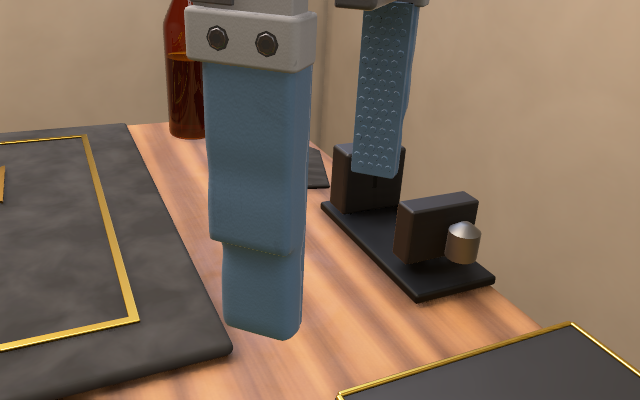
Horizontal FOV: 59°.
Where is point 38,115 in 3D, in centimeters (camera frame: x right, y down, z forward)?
(-100.8, -30.3, 204.2)

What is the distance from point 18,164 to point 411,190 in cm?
143.7

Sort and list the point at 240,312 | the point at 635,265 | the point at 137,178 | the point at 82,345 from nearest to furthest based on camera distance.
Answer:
the point at 240,312, the point at 82,345, the point at 137,178, the point at 635,265

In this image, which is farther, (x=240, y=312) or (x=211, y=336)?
(x=211, y=336)

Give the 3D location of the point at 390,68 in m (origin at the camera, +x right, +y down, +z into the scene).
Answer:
(0.029, -0.054, 0.235)

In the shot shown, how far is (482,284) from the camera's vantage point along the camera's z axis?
0.526 meters

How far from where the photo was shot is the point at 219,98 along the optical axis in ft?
0.405

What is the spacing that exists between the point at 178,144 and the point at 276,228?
28.67 inches

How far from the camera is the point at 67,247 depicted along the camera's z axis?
53.4 centimetres

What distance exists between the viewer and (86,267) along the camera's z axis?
0.505m

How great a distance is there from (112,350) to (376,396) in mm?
191

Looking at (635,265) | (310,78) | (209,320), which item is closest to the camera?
(310,78)

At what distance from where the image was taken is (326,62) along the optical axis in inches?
95.26

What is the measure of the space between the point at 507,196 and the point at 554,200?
0.161m

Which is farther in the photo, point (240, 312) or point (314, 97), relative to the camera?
point (314, 97)

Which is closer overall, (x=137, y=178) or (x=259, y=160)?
(x=259, y=160)

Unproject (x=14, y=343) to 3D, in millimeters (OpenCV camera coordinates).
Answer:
(-218, 103, 408)

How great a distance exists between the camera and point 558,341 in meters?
0.437

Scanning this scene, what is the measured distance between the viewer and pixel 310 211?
656 mm

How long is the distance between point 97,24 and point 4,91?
0.392 meters

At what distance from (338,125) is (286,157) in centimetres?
229.8

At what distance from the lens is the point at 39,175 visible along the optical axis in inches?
26.58

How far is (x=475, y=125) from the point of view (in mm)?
1617
